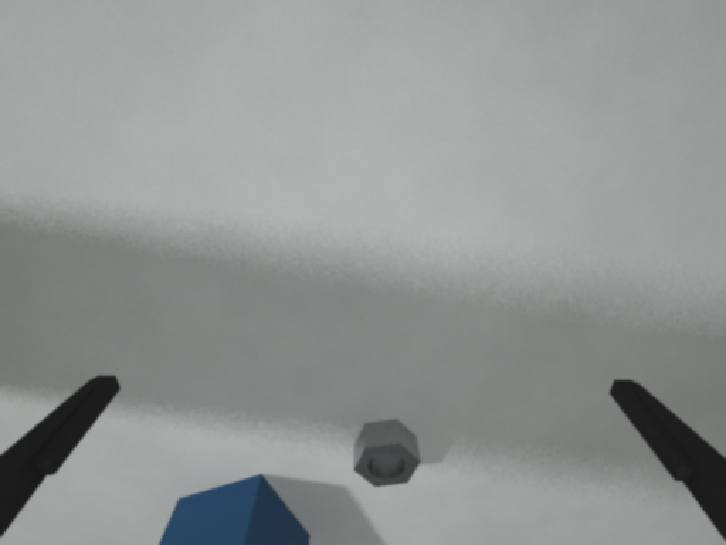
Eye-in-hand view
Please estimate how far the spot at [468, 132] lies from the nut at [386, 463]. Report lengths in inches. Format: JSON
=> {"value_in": 5.7}
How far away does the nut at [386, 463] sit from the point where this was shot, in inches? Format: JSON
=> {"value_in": 7.1}
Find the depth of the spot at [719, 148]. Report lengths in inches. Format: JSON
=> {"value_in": 4.9}
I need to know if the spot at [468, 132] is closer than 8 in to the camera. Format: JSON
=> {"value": true}
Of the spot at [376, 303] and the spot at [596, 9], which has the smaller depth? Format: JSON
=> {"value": "spot at [596, 9]"}
